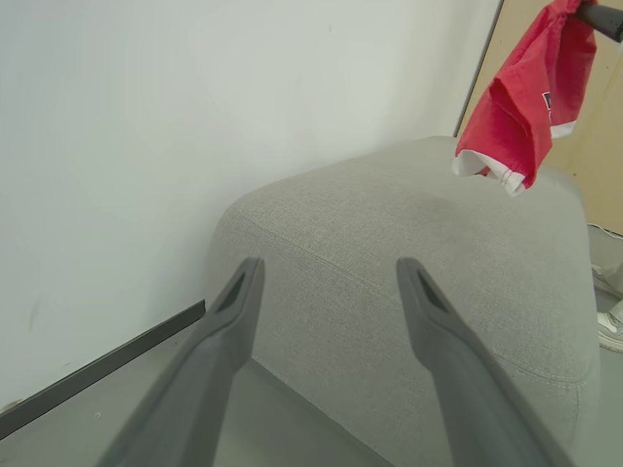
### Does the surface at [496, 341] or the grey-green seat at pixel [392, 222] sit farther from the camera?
The grey-green seat at pixel [392, 222] is deeper.

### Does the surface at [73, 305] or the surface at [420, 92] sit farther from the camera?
The surface at [420, 92] is deeper.

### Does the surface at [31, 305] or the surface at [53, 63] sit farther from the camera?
The surface at [31, 305] is deeper.

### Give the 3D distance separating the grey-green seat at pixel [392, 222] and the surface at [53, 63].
My estimate is 43.7 centimeters.

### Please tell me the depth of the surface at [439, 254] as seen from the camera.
It's 42.1 centimeters away.

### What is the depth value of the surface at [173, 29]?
It's roughly 43.1 centimeters from the lens.

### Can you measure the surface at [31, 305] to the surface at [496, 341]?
Roughly 57.4 centimeters.

